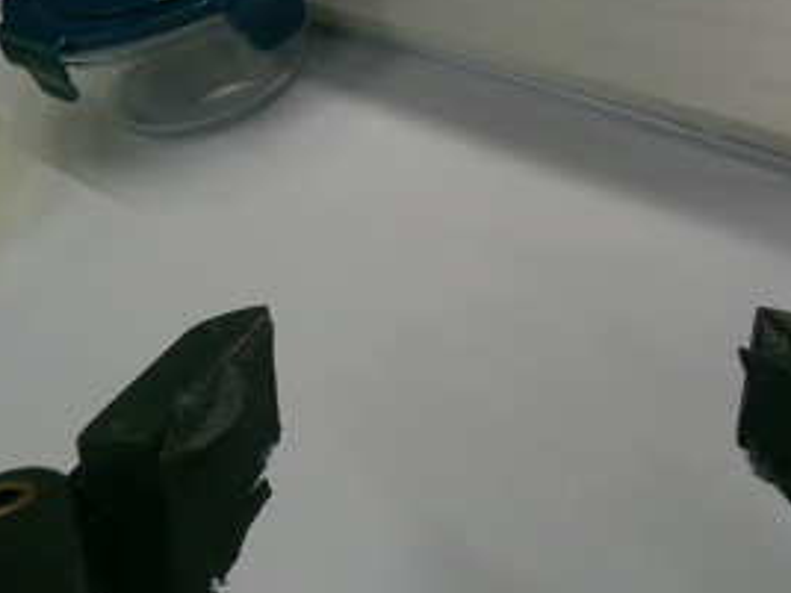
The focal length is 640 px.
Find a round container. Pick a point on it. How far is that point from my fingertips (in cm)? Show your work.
Where the fingertips would meet: pixel (504, 346), depth ≈ 11.2 cm
Round container: pixel (160, 30), depth ≈ 27.3 cm
Ahead = object depth - fingertip depth = 27.3 - 11.2 = 16.1 cm
Right of the fingertips ≈ -13.4 cm
Down from the fingertips ≈ -12.6 cm
Distance = √(ahead² + right² + down²) = √(16.1² + (-13.4)² + (-12.6)²) = 24.4 cm
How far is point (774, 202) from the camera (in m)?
0.247
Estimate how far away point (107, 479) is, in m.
0.065
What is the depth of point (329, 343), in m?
0.238
